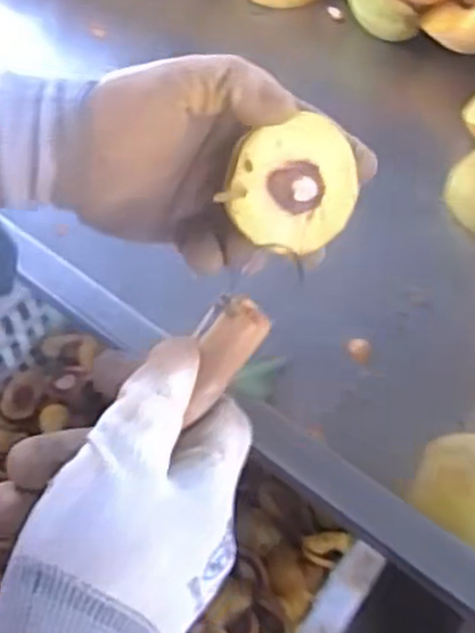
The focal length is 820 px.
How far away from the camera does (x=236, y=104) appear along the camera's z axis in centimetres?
35.5

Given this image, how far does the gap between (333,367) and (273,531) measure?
23.3cm

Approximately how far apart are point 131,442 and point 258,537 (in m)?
0.39

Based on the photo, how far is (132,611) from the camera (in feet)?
0.94

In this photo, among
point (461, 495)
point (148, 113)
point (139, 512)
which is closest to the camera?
point (139, 512)

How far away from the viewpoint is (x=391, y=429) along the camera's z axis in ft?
1.51

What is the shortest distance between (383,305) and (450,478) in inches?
4.68

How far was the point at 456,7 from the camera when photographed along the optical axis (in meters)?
0.59

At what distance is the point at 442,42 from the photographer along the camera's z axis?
596 mm

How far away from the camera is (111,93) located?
35.0 centimetres

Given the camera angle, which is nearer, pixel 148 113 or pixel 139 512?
pixel 139 512

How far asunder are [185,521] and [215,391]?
5.0 centimetres

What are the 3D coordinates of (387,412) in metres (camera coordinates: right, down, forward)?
(0.080, 0.049, 0.466)

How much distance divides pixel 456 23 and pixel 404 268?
200 mm

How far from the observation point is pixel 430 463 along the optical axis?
1.391 ft

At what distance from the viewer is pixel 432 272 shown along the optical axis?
0.52 m

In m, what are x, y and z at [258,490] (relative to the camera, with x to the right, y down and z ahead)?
(0.015, 0.132, 0.687)

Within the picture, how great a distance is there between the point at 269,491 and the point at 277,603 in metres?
0.08

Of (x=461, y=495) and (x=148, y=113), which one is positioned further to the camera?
(x=461, y=495)

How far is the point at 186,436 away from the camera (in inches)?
12.61

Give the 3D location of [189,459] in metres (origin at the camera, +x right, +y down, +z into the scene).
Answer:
(-0.018, 0.050, 0.314)

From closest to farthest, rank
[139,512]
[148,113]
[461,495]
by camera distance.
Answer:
[139,512] → [148,113] → [461,495]
